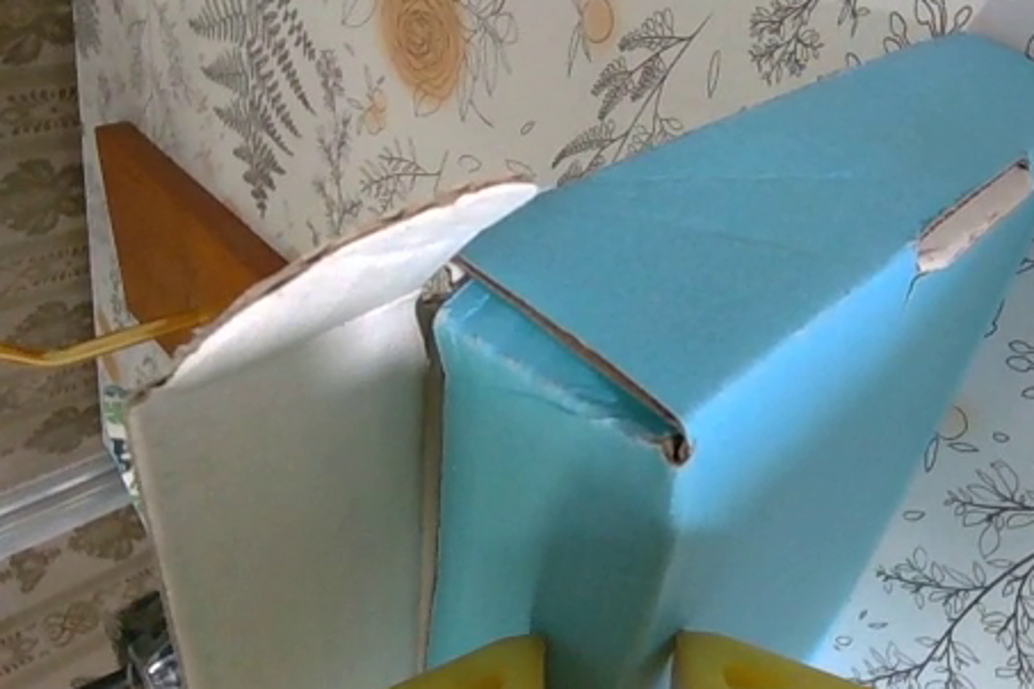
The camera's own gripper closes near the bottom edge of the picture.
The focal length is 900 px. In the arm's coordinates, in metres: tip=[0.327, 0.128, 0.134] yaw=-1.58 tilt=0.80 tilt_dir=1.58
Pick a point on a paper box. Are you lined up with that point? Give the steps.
Paper box: pixel (706, 350)
Spot straight below the gripper: (616, 683)
Error right in the image ~ 0.006 m
Error up in the image ~ 0.038 m
Image right, in the arm's axes = (cos(yaw), sin(yaw)) = (cos(-1.58), sin(-1.58)) = (-0.009, -1.000)
Image up, in the arm's axes = (-sin(yaw), cos(yaw)) = (1.000, -0.009)
Move = error right * image right + error up * image up = 0.006 * (-0.009, -1.000) + 0.038 * (1.000, -0.009) = (0.038, -0.006) m
Goal = tip + move = (0.327, 0.128) + (0.038, -0.006) = (0.365, 0.122) m
Distance to move = sqrt(0.038**2 + (-0.006)**2) = 0.038 m
Lined up (within 0.02 m)? 0.038 >= 0.02, so no
